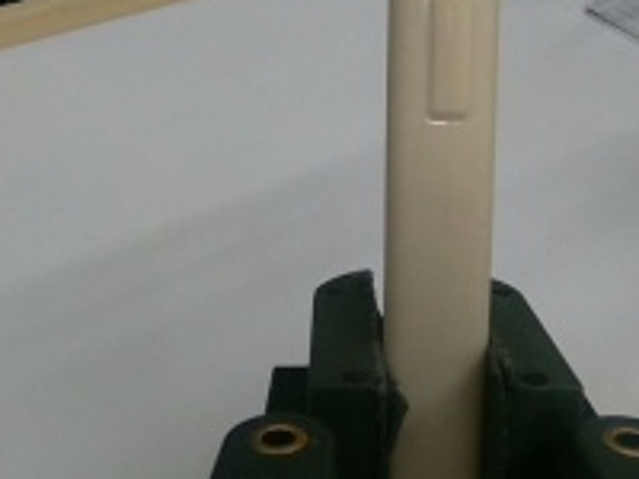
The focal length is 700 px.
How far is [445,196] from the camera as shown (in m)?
0.08

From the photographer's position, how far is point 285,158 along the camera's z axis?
0.29 metres

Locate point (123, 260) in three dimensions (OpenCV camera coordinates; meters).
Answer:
(-0.070, 0.008, 0.251)

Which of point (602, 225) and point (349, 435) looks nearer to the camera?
point (349, 435)

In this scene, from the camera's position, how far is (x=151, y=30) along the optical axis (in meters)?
0.37

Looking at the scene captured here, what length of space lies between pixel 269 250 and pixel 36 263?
0.08 metres

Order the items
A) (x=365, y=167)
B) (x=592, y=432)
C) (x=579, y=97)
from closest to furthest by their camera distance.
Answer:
1. (x=592, y=432)
2. (x=365, y=167)
3. (x=579, y=97)

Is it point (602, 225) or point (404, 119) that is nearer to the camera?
point (404, 119)

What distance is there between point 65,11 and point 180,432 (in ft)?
0.90

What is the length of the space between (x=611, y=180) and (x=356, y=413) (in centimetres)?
23.6

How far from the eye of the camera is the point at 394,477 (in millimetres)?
85

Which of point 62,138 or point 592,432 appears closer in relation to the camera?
point 592,432

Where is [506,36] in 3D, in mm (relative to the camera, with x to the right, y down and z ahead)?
(98, -105, 365)

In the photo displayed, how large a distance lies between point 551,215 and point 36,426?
0.634 feet

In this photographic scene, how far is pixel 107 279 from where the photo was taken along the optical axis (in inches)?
9.60

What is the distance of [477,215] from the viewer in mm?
82

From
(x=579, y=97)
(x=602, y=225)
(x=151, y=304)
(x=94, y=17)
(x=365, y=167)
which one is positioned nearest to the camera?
(x=151, y=304)

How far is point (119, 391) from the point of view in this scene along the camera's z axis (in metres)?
0.21

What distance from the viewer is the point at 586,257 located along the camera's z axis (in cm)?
24.8

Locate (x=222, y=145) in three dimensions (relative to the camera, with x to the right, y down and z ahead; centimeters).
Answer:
(-4.1, -3.9, 29.9)

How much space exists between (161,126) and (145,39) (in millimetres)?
77

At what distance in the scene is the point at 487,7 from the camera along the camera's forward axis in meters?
0.08

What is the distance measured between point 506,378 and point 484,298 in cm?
1.1
